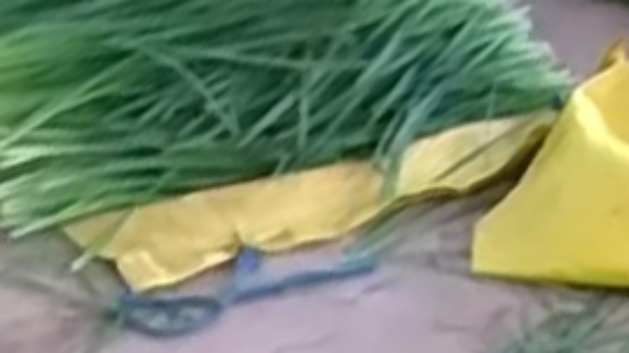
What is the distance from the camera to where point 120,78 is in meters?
1.43

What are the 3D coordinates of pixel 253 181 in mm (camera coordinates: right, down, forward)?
(-53, 4, 1396)

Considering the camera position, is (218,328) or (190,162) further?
(190,162)

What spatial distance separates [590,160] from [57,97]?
18.87 inches

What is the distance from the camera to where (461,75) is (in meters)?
1.49

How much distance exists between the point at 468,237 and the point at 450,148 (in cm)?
13.1

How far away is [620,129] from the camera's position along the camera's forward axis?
4.359ft

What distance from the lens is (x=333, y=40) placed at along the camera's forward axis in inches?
56.86

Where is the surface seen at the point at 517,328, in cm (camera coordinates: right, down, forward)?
(16.1, 12.0, 123.7)

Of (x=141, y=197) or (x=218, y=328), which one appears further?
(x=141, y=197)

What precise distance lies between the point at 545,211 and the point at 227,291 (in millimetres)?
268

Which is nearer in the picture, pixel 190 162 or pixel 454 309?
pixel 454 309

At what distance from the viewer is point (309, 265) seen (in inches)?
51.57

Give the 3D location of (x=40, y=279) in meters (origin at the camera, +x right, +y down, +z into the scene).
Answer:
(-0.225, 0.085, 1.317)

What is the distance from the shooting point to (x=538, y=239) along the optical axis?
1.28 metres

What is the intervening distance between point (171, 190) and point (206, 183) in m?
0.03

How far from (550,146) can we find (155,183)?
347 millimetres

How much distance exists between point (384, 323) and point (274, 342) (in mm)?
89

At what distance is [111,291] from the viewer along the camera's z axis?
1301 millimetres

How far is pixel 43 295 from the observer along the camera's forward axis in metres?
1.30

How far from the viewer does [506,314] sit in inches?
49.59
